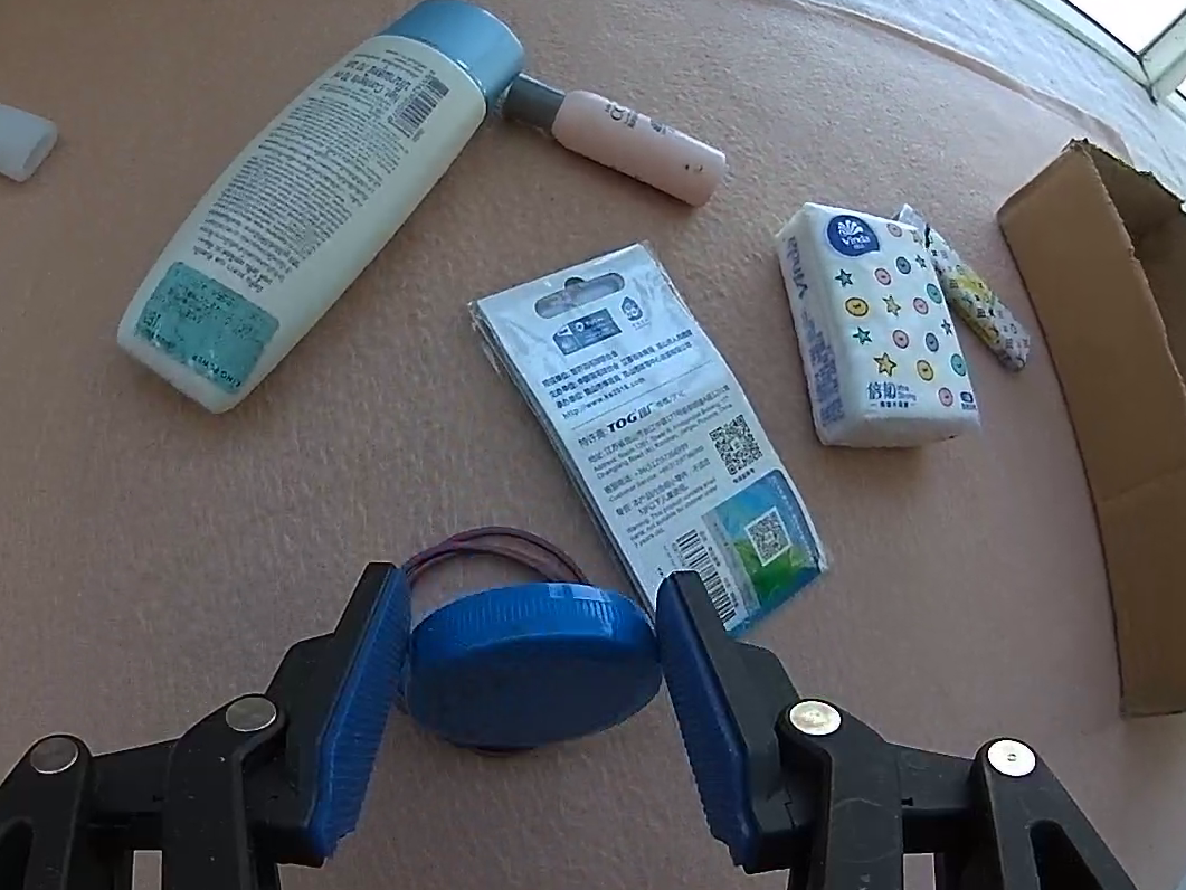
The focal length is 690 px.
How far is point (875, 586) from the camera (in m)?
0.185
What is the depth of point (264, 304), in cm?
14.7
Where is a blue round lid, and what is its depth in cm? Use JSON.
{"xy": [525, 665], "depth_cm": 11.2}
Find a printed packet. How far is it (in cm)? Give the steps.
Pixel: (655, 433)
Edges: (556, 274), (764, 612)
Size in the image = √((764 − 556)² + (612 − 274)²) = 397 px
Physical size ≈ 10.7 cm
Depth = focal length × physical size ÷ size in the image = 690 × 10.7 ÷ 397 = 18.6 cm
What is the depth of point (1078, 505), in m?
0.226
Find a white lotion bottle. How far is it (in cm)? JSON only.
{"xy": [351, 155], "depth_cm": 16.1}
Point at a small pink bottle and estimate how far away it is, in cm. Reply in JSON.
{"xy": [625, 141], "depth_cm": 20.3}
